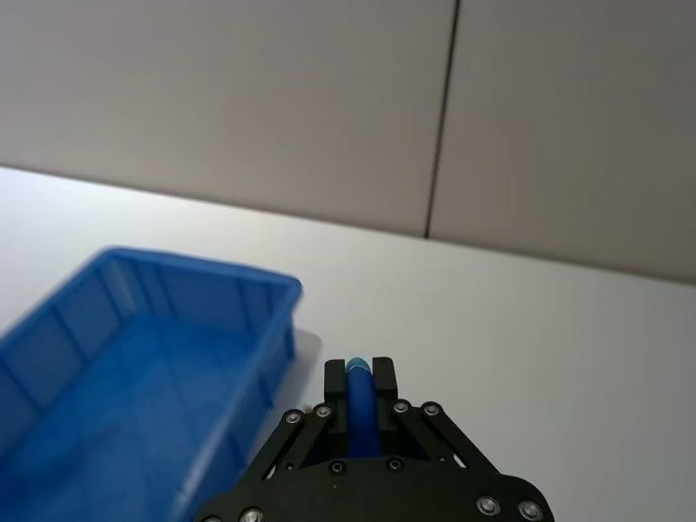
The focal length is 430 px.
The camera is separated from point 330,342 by 14.8 in.
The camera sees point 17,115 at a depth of 22.3 in.
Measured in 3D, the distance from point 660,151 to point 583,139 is 2.5 in.
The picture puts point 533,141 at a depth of 15.7 in.
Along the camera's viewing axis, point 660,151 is 14.6 in out.
